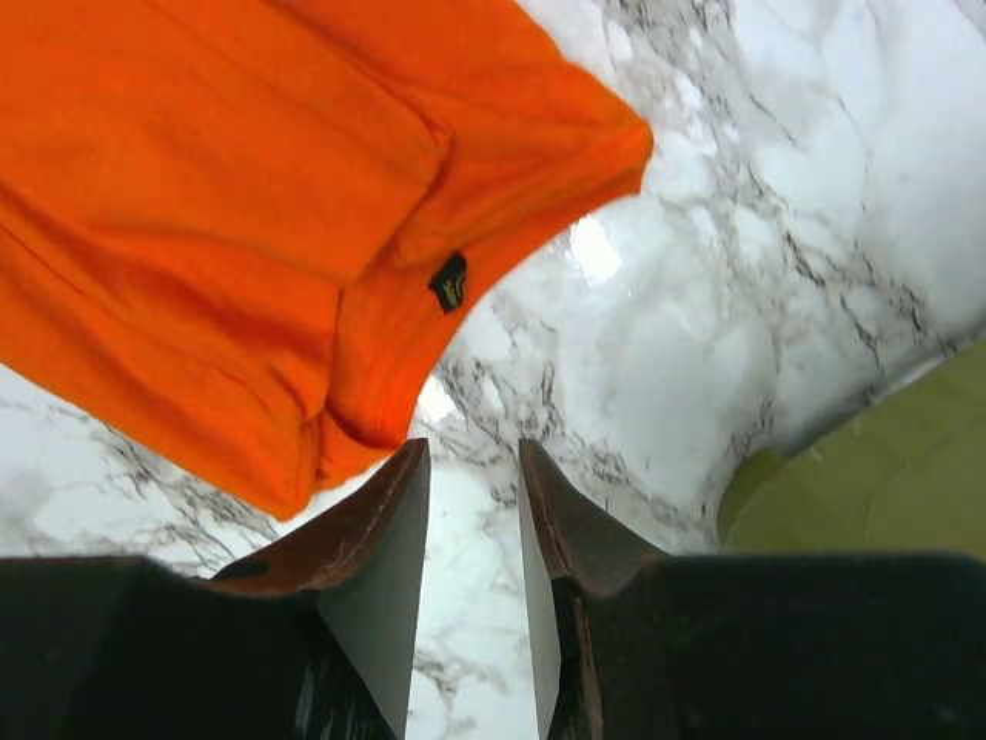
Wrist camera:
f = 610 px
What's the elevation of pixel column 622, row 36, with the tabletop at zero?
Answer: 0 inches
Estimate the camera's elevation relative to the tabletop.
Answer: 9 inches
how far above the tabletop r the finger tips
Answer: 4 inches
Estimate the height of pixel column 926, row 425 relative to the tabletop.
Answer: 2 inches
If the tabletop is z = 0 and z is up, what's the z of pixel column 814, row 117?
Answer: 0 inches
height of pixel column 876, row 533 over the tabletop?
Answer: 3 inches
